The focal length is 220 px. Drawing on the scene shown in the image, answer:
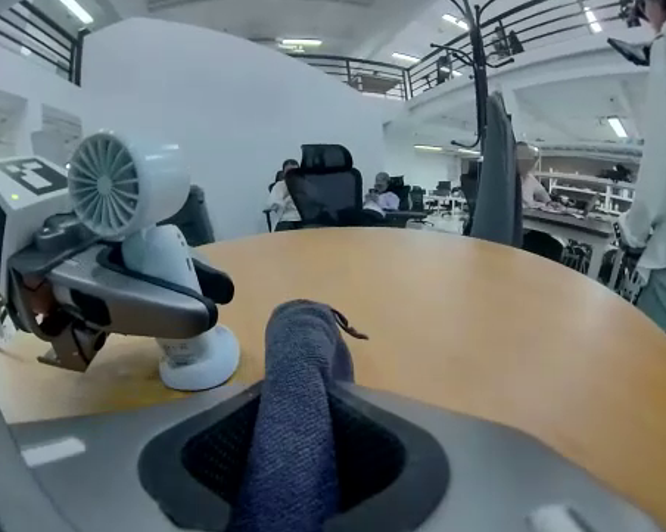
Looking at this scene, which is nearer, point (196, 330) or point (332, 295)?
point (196, 330)

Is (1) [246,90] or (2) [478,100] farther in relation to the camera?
(1) [246,90]

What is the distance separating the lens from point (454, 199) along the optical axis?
5.479 m

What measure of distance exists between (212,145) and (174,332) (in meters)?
2.550

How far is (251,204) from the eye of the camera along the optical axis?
2.306 m

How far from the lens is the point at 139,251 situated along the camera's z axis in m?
0.098

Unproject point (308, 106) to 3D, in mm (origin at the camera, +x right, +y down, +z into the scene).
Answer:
(-235, -1833, 2236)

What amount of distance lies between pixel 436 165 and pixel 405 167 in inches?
43.21

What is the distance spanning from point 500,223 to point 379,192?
5.963ft

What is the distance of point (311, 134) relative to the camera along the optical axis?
234.9 centimetres

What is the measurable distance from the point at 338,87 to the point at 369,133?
0.677 metres

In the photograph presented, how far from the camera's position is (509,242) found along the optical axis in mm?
599

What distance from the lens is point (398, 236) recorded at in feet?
1.835

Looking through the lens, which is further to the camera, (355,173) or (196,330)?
(355,173)

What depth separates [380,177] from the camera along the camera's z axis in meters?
2.278

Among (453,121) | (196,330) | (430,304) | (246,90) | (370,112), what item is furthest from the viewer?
(453,121)

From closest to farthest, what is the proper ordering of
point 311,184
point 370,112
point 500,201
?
1. point 500,201
2. point 311,184
3. point 370,112

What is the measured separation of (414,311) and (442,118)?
4.938 m

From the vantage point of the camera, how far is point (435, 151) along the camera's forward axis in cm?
517.1

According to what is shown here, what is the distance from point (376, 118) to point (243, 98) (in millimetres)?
1631

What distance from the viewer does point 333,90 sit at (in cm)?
227.9

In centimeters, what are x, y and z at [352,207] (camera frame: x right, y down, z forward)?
(11.9, -34.4, 127.9)

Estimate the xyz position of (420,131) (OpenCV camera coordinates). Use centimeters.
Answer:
(203.8, -301.3, 452.2)
